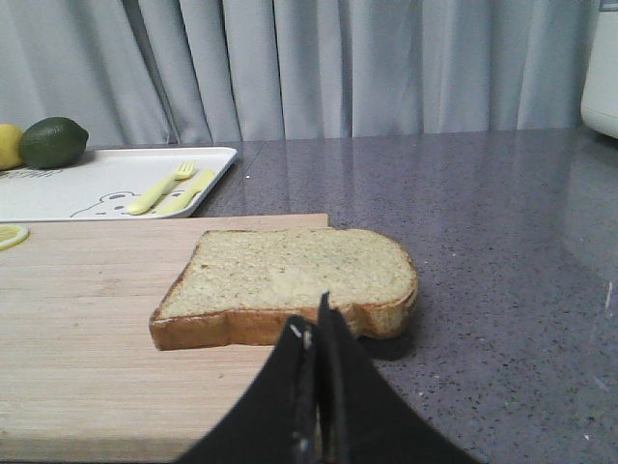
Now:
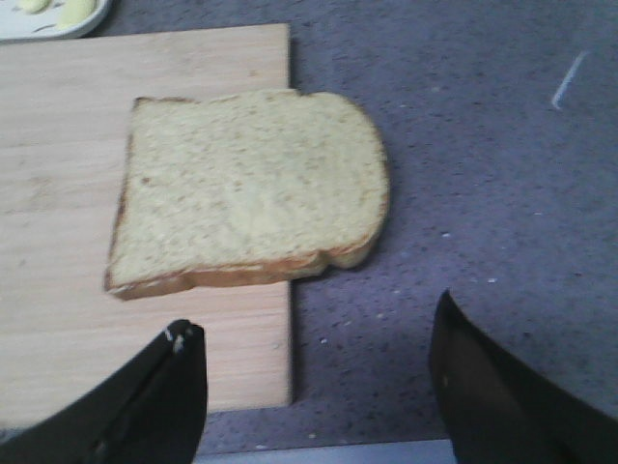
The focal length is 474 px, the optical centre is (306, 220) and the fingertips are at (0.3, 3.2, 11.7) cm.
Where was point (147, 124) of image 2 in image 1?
[212, 241]
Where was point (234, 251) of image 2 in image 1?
[274, 302]
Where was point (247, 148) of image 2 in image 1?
[292, 252]
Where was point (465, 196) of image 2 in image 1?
[495, 315]
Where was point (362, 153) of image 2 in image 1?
[390, 258]
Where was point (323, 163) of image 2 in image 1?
[356, 261]
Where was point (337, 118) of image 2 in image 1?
[368, 240]
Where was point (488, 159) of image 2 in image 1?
[511, 294]
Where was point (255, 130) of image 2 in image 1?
[299, 245]
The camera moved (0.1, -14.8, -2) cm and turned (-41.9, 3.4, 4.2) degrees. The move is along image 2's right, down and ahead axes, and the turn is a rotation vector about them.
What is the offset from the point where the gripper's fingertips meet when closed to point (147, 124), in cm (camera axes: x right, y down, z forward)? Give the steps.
Same point in image 1: (212, 241)
Lens distortion: small
Without the rotation = (212, 241) rotated by (41.9, -3.4, -4.2) degrees = (136, -160)
Parallax in y = -160 - 124 = -284 px
Pixels from centre = -160 - 220 = -380 px
Depth = (focal length · move down - pixels from centre · move ahead) / parallax = (474 · (-14.8) - (-380) · (-2)) / (-284) = (-7015.2 - 760) / (-284) = -7775.2 / (-284) = 27.4 cm
Right of the camera = (x - centre x) · depth / focal length = (147 - 306) · 27.4 / 474 = -9.2 cm
Down from the camera = (y - centre y) · depth / focal length = (124 - 220) · 27.4 / 474 = -5.5 cm
Offset = (right, down, depth) - fingertips = (-9.2, -5.5, 27.4) - (0.3, 3.2, 11.7) = (-9.5, -8.7, 15.7) cm
If I closed now, would that point be between the fingertips? no
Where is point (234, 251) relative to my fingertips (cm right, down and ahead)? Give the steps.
Same point in image 1: (274, 302)
Lens distortion: small
Without the rotation = (274, 302) rotated by (41.9, -3.4, -4.2) degrees = (229, -74)
Parallax in y = -74 - 251 = -325 px
Pixels from centre = -74 - 220 = -294 px
Depth = (focal length · move down - pixels from centre · move ahead) / parallax = (474 · (-14.8) - (-294) · (-2)) / (-325) = (-7015.2 - 588) / (-325) = -7603.2 / (-325) = 23.4 cm
Right of the camera = (x - centre x) · depth / focal length = (234 - 306) · 23.4 / 474 = -3.6 cm
Down from the camera = (y - centre y) · depth / focal length = (251 - 220) · 23.4 / 474 = 1.5 cm
Offset = (right, down, depth) - fingertips = (-3.6, 1.5, 23.4) - (0.3, 3.2, 11.7) = (-3.9, -1.7, 11.7) cm
If I closed now, would that point be between the fingertips? no
